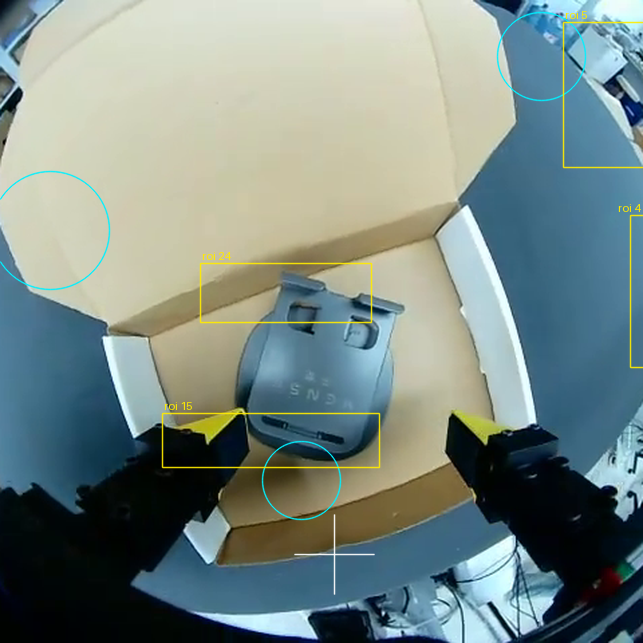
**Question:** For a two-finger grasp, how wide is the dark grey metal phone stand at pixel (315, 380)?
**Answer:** 8.0 centimeters

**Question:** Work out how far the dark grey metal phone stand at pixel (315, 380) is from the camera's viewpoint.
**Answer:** 12.5 centimeters

